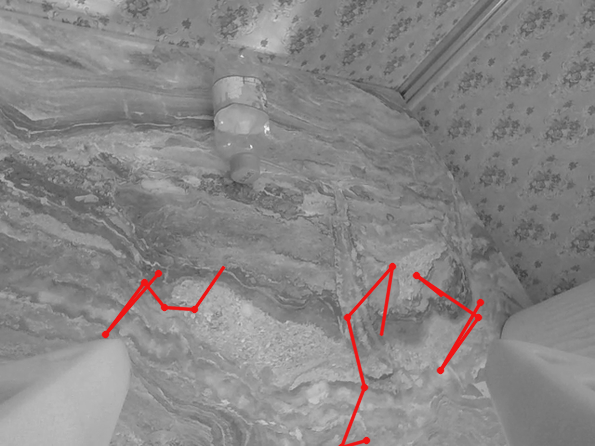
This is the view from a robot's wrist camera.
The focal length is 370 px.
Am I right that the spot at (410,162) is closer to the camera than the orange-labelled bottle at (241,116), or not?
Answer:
no
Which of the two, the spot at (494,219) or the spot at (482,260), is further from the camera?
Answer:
the spot at (494,219)
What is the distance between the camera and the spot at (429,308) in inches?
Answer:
around 17.3 inches
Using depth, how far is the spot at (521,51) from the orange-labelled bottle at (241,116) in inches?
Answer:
around 21.0 inches
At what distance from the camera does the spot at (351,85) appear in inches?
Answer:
around 24.8 inches
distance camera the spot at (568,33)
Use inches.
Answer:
around 22.3 inches
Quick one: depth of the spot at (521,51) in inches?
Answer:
around 24.2 inches
